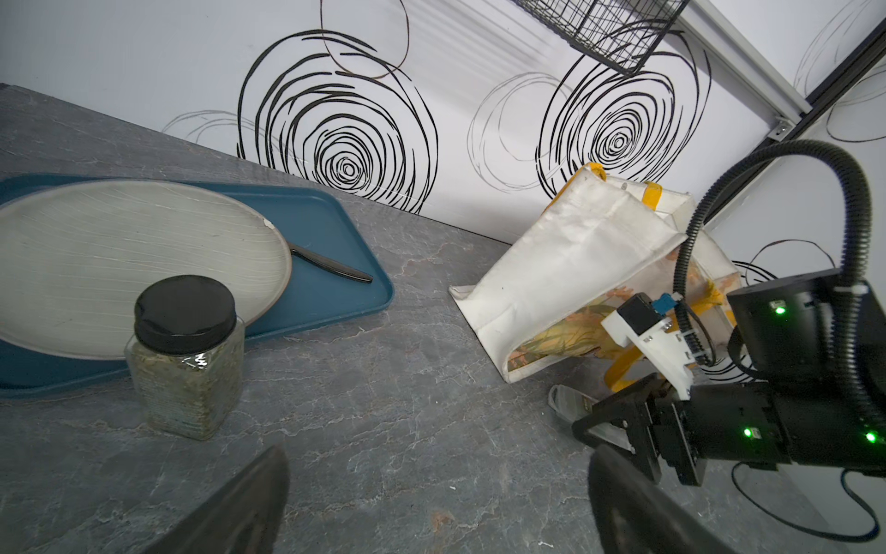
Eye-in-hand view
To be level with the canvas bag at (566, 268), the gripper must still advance 23.9 centimeters.
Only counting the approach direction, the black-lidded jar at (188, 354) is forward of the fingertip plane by 6.3 centimeters.
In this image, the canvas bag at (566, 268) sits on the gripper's right.
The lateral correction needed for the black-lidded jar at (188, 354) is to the left.
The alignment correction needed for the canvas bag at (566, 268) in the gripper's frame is 13.5 centimeters right and 5.2 centimeters down.
